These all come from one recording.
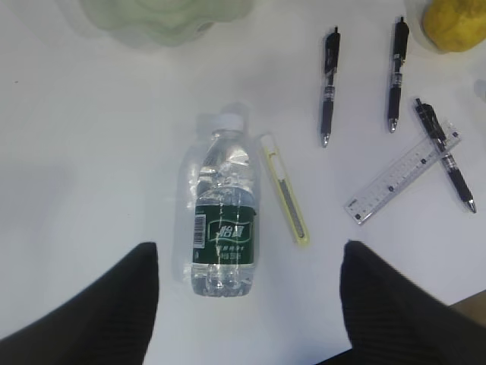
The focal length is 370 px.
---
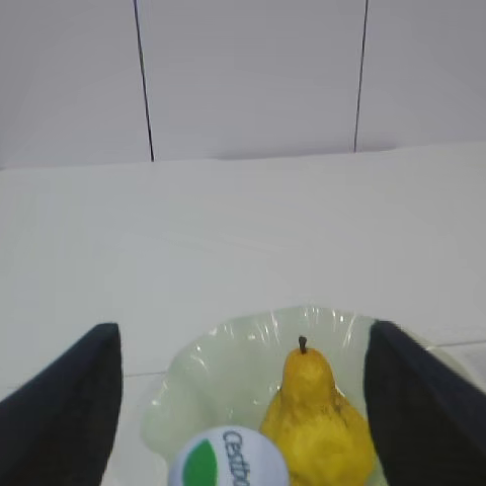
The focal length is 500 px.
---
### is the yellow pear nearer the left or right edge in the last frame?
right

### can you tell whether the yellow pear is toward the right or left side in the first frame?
right

